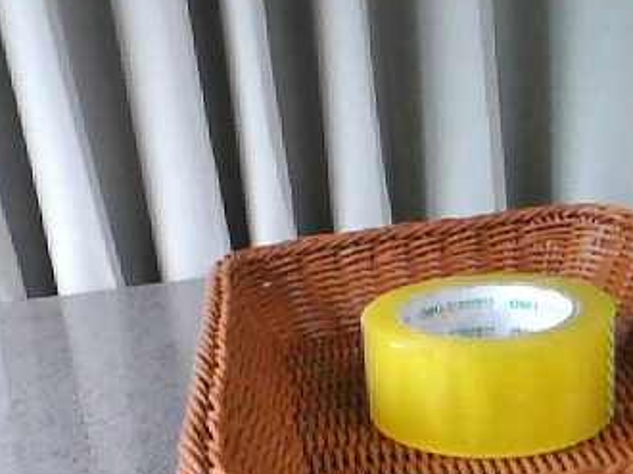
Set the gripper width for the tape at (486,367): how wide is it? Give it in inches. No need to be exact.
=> 4 in
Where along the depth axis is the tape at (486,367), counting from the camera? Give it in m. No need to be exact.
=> 0.38 m
